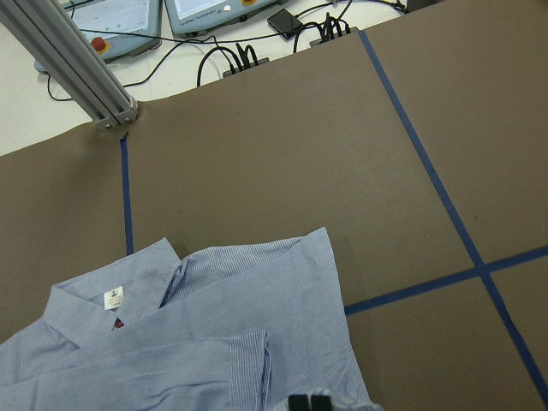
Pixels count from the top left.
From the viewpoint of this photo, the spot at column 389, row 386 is 39.0 cm away.
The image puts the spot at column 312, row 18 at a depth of 80.3 cm.
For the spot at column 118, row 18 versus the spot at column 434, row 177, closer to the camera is the spot at column 434, row 177.
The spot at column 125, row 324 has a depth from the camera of 46.8 cm.
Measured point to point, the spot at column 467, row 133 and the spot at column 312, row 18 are 45.0 cm apart.
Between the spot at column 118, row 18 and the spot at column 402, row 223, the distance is 79.2 cm.
